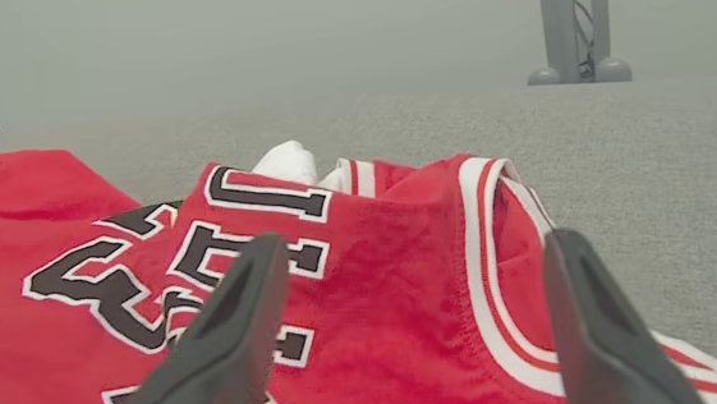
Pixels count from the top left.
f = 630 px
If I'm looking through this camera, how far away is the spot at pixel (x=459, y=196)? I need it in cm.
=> About 24.8 cm.
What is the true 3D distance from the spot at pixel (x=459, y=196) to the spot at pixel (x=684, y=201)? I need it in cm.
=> About 10.8 cm.
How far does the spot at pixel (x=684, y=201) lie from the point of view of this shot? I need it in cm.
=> About 27.2 cm.
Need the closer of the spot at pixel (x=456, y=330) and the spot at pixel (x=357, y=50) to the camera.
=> The spot at pixel (x=456, y=330).
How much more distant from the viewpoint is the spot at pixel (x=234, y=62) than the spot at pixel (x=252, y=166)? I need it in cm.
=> About 41.2 cm.
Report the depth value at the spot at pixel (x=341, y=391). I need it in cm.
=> About 21.3 cm.
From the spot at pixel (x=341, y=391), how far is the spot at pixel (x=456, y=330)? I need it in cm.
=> About 4.4 cm.
